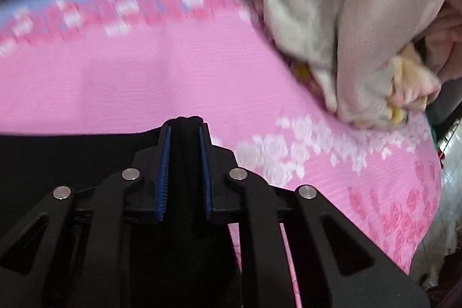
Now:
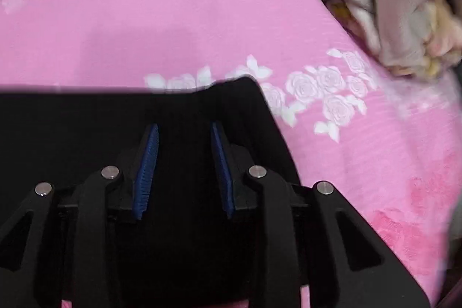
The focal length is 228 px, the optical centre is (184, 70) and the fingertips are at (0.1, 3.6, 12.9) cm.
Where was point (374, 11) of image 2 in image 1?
[335, 72]
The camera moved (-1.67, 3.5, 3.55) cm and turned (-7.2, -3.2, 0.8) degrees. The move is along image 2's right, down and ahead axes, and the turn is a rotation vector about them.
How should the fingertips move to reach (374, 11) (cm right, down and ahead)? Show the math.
In image 1: (335, 72)
Lens distortion: too large to triangulate
Estimated depth ≈ 16.8 cm
Right of the camera ≈ 19.5 cm
Down from the camera ≈ -6.1 cm
From the fingertips = (right, down, depth) - fingertips = (19.5, -6.1, 16.8) - (0.1, 3.6, 12.9) = (19.4, -9.7, 3.9) cm
Between the fingers? no
